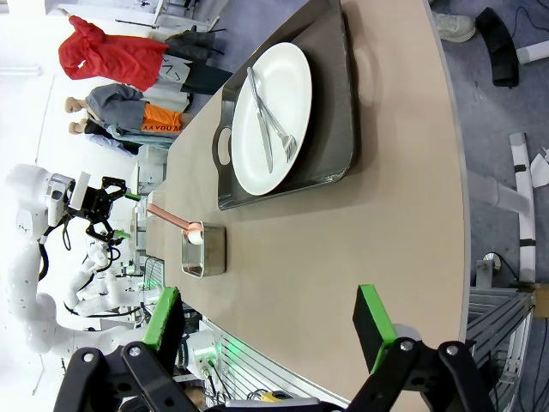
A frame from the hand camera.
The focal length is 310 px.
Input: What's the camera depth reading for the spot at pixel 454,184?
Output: 0.245 meters.
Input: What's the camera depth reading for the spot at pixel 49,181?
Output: 0.552 meters.
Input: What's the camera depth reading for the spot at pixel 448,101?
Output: 0.248 meters.
